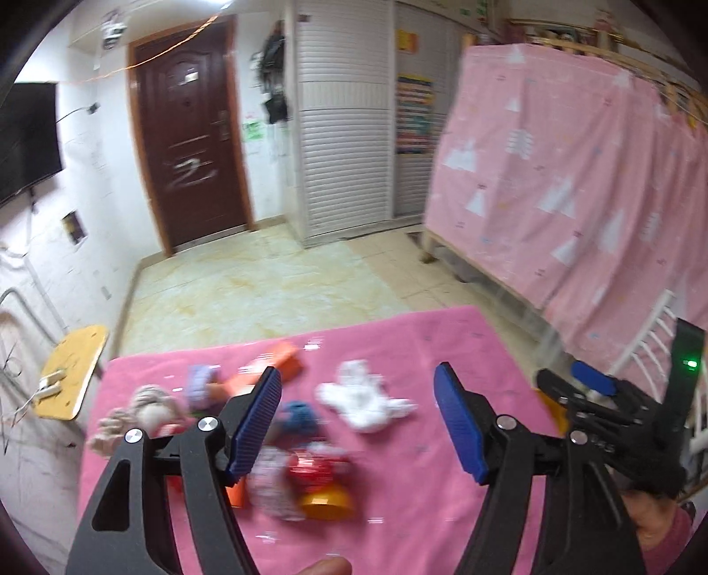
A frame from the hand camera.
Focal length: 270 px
Does point (327, 95) sit beyond the 60 centimetres mark from the camera? Answer: Yep.
Which of these is closer to the viewer: point (566, 191) or point (507, 302)? Answer: Point (566, 191).
From this vantage point, how far off is point (258, 466)? No need to be exact. Don't use digits. Answer: Seventeen centimetres.
Does point (293, 90) sit beyond the 220 centimetres mark from the camera? Answer: Nope.
